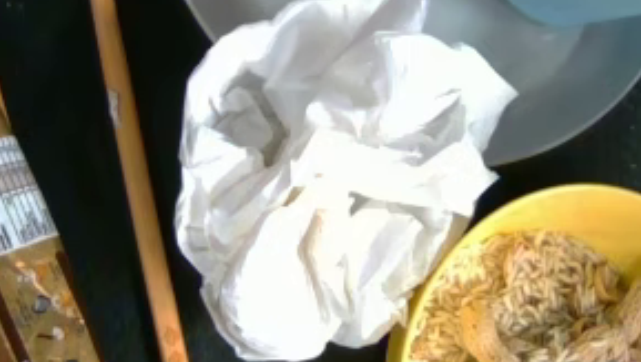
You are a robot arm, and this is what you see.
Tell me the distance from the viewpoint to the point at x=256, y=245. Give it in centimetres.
18.5 cm
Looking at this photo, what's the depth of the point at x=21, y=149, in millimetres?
204 mm
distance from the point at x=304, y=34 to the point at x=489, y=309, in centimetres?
10.4 cm
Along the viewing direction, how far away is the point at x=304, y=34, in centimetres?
19.2 cm
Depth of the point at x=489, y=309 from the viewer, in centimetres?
22.7 cm
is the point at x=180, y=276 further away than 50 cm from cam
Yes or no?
no
